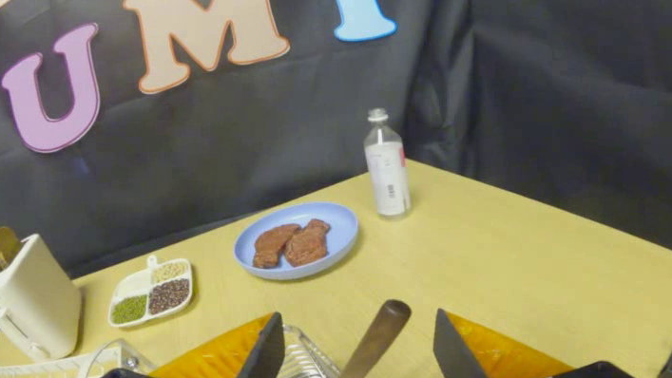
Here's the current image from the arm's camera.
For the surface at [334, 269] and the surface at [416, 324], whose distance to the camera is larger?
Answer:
The surface at [334, 269].
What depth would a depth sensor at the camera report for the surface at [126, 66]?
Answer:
0.541 m.
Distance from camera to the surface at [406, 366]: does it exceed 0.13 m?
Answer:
Yes.
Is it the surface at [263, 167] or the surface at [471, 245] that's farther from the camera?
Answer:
The surface at [263, 167].
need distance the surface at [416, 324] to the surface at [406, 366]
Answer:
0.061 m.
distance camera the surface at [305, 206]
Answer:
0.602 m.
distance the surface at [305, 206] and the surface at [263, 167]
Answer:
0.233 m.
